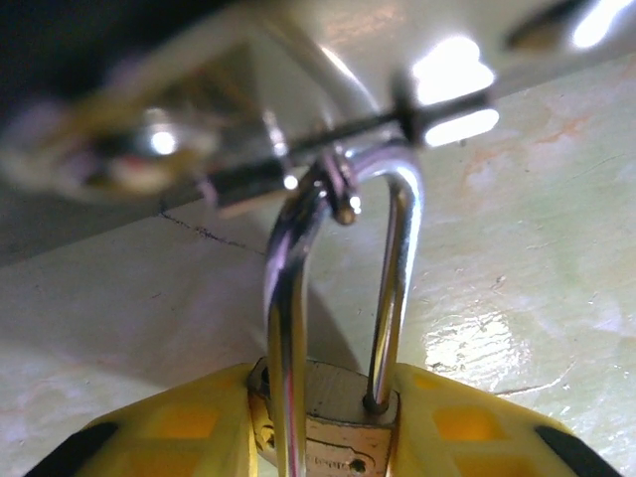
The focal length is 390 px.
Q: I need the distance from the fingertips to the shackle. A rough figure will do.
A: Something like 39 millimeters.
